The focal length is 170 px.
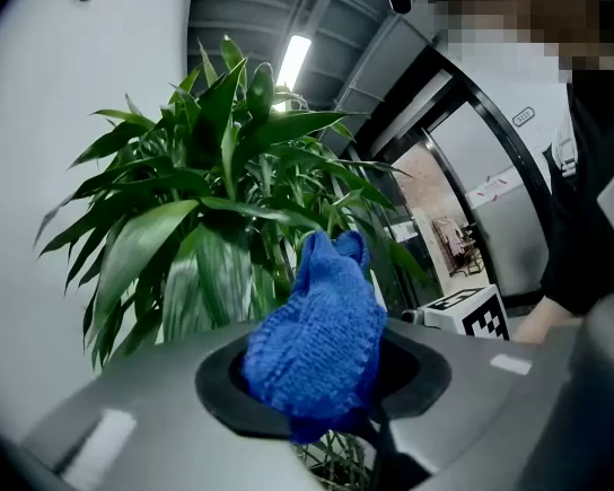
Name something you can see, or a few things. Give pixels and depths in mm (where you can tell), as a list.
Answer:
- plant (203,217)
- cloth (318,341): 69 mm

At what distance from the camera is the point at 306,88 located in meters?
1.671

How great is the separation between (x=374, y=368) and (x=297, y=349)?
43 mm

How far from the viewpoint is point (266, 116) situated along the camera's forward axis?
0.265 m

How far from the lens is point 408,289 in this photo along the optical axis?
1.982 metres

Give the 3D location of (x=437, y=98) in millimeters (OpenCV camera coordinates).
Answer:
(1578, -1783, 1293)

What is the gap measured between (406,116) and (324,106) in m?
1.217

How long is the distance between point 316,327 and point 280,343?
0.69 inches

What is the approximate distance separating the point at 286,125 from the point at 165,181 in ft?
0.613

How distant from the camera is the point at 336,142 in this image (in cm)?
238.3

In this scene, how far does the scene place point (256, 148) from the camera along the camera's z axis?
0.230m

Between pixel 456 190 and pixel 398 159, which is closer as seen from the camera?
pixel 456 190

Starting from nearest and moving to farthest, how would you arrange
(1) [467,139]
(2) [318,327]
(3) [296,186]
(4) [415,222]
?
1. (2) [318,327]
2. (3) [296,186]
3. (1) [467,139]
4. (4) [415,222]

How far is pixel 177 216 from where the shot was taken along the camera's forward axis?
0.140m

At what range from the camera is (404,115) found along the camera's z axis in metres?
1.828

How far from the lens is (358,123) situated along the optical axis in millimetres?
2055

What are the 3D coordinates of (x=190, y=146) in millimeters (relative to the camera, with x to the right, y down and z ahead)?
(-193, -157, 222)
